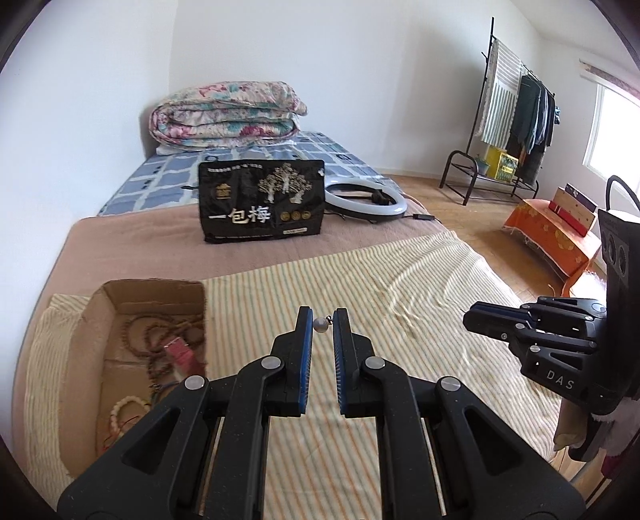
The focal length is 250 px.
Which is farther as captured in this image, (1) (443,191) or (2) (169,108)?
(1) (443,191)

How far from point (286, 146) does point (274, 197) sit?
0.794 m

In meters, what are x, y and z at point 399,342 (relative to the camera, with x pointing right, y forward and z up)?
(0.107, 0.309, -0.123)

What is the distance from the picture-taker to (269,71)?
120.5 cm

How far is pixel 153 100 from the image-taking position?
85.3 centimetres

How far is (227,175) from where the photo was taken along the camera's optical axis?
394 mm

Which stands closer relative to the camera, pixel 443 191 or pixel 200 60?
pixel 200 60

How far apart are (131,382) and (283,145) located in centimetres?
114.5

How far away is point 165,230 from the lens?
0.446 metres

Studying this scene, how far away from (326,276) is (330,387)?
0.188 meters

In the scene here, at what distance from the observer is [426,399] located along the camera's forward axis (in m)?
0.065

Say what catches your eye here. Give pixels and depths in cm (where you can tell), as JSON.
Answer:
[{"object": "folded quilt", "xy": [228, 116], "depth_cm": 93.6}, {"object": "small pearl earring", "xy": [320, 325]}, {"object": "ring light", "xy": [366, 200]}, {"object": "cardboard box", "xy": [92, 320]}, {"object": "black snack bag", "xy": [262, 202], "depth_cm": 43.3}, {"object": "orange-covered stool", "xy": [552, 236]}]

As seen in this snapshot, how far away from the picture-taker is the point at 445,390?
0.064 m

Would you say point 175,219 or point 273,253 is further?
point 175,219

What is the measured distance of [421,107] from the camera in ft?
5.372

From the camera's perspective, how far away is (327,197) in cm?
57.1

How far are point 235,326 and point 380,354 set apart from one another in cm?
19.3

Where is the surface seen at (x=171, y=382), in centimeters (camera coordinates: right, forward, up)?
(-17.0, 21.3, -14.8)
